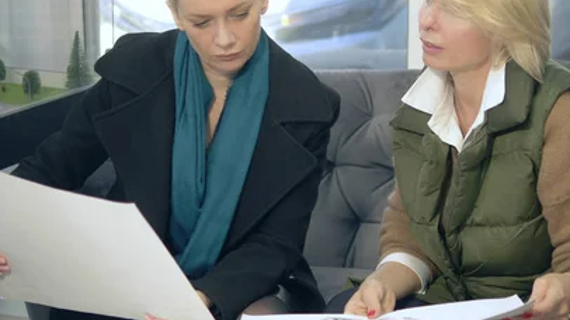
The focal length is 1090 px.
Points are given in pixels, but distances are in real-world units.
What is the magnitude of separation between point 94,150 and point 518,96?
0.80m

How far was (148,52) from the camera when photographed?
6.68ft

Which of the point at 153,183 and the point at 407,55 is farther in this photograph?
the point at 407,55

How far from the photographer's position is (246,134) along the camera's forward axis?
1957 millimetres

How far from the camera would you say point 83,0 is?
2.71 m

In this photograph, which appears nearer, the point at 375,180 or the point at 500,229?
the point at 500,229

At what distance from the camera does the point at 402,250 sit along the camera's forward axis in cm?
191

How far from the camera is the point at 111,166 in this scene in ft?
7.85

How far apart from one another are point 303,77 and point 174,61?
0.24 meters

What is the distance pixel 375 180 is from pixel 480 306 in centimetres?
101

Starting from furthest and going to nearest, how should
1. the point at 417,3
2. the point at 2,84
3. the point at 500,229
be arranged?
1. the point at 417,3
2. the point at 2,84
3. the point at 500,229

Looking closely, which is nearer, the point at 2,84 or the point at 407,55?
the point at 2,84

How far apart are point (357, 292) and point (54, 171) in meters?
0.64

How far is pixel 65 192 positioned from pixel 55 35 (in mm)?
1068

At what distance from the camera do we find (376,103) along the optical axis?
2549mm

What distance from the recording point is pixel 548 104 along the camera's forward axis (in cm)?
175

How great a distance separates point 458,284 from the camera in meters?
1.87

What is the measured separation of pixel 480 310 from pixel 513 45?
20.0 inches

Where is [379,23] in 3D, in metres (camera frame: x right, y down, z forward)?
(0.26, -0.37, 2.97)

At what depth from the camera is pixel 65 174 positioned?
6.76 feet

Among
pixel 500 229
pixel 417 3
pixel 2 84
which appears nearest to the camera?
pixel 500 229

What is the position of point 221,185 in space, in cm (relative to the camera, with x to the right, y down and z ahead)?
(-11, 5, 194)

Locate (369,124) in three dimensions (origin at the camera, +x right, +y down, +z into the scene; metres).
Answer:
(0.20, -0.08, 2.53)
